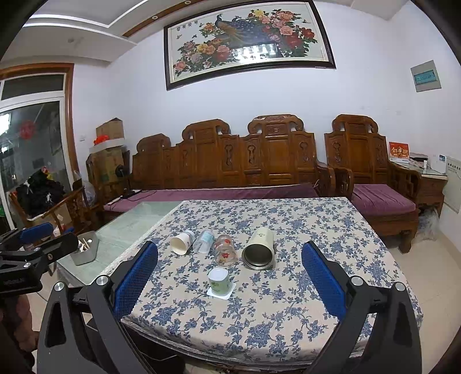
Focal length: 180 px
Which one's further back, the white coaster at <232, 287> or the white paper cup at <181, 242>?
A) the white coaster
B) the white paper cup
B
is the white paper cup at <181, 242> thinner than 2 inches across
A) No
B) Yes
A
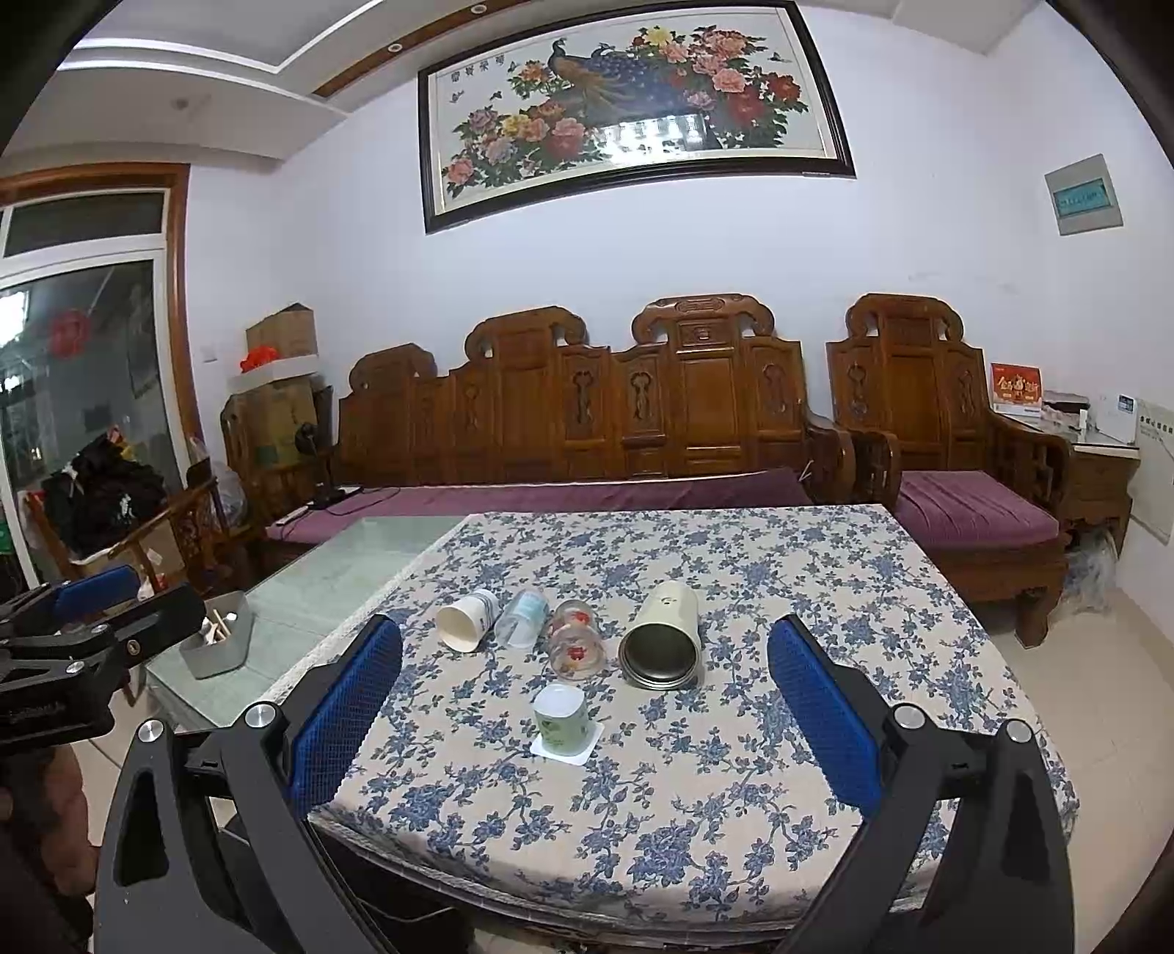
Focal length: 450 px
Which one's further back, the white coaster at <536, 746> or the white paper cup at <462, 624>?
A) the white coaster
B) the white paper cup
B
